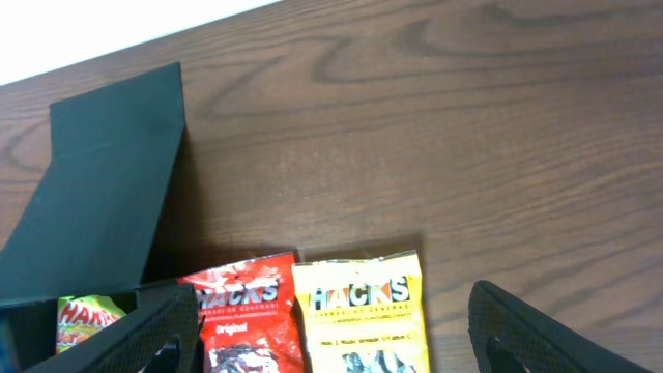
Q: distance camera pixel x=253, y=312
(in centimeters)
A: Approximately 30.8 centimeters.
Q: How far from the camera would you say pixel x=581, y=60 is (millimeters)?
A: Approximately 280 millimeters.
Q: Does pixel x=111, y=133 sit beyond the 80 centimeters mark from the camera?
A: No.
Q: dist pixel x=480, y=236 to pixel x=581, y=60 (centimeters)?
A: Approximately 17.1 centimeters.
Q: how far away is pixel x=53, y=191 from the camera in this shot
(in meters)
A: Approximately 0.389 meters.
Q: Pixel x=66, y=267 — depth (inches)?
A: Approximately 12.3 inches.
